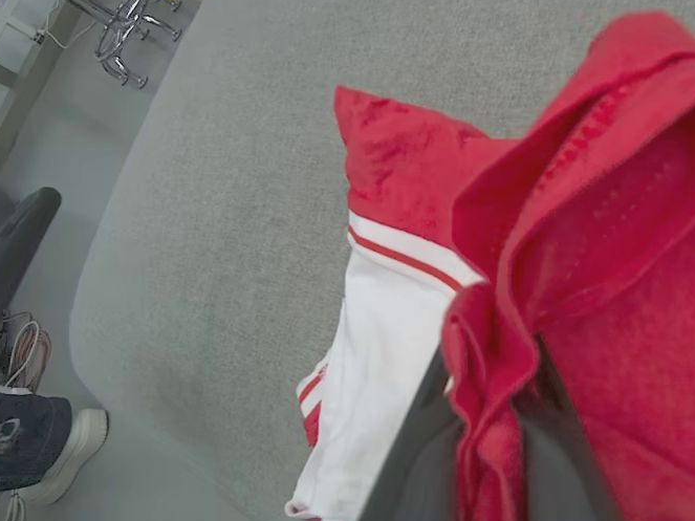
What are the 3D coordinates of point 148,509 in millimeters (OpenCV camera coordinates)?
(-405, 517, 1155)

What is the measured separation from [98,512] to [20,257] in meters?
1.262

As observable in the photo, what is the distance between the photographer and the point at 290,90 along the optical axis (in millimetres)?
378

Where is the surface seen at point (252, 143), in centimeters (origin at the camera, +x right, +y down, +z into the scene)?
(-6.5, -8.3, 39.4)

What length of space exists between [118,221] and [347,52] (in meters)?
0.309

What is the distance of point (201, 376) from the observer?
36.8cm

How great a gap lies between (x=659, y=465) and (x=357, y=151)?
0.546 feet

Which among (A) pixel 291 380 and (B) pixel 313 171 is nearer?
(A) pixel 291 380

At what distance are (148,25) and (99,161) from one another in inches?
23.78

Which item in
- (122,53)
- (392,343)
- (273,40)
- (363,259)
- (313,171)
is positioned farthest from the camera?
(122,53)

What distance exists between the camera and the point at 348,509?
0.647 ft

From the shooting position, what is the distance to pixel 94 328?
519 millimetres

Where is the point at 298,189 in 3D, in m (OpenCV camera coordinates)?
(-0.029, -0.043, 0.333)

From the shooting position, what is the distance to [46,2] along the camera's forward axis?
3.377m

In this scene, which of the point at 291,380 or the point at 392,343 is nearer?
the point at 392,343

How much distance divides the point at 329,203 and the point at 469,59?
110 mm

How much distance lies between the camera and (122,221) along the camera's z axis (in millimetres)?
538

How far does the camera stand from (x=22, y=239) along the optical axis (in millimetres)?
276

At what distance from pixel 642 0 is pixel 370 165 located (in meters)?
0.134

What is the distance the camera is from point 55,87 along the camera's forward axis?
3332mm

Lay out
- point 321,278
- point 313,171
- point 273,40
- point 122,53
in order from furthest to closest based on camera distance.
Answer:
point 122,53, point 273,40, point 313,171, point 321,278

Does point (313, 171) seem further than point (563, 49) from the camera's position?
Yes

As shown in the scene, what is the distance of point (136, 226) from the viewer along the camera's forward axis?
0.507m
